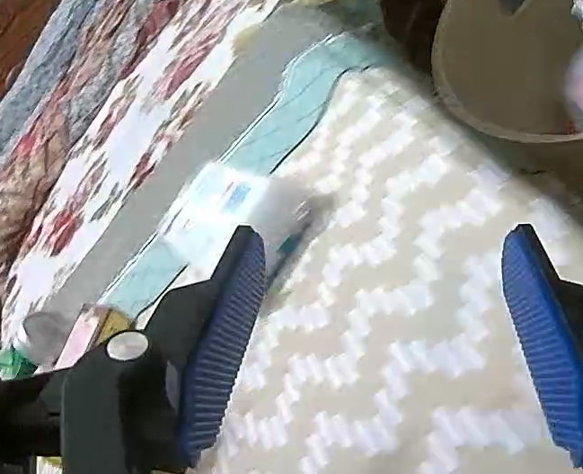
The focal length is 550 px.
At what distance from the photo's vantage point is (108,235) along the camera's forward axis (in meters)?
0.56

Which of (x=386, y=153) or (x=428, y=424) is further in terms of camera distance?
(x=386, y=153)

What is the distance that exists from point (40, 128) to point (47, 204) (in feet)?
1.25

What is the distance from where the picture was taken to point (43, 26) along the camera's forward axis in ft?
6.96

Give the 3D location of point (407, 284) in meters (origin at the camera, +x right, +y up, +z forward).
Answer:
(0.044, -0.019, 0.211)

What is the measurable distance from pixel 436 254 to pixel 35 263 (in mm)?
1141

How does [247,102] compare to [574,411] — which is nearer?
[574,411]

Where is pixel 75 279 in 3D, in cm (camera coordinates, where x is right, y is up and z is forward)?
(-23.3, -5.4, 57.2)

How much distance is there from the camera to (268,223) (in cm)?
27.4

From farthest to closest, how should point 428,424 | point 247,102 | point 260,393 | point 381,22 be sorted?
1. point 381,22
2. point 247,102
3. point 260,393
4. point 428,424

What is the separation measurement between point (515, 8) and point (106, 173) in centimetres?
87.8

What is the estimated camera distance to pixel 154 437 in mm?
74

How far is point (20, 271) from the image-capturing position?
125.6 centimetres

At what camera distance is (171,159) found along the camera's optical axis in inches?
20.88

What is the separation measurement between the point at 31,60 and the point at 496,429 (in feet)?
7.57

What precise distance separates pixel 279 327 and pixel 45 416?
0.603 ft

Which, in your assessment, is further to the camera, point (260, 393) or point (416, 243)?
point (260, 393)

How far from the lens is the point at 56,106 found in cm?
161.0

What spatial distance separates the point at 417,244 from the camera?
218 mm

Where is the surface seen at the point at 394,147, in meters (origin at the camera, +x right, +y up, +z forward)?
(0.049, 0.043, 0.259)

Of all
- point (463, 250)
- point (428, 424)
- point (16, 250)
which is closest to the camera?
point (428, 424)

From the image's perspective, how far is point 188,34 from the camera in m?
1.16

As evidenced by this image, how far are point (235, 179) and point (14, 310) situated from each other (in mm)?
989
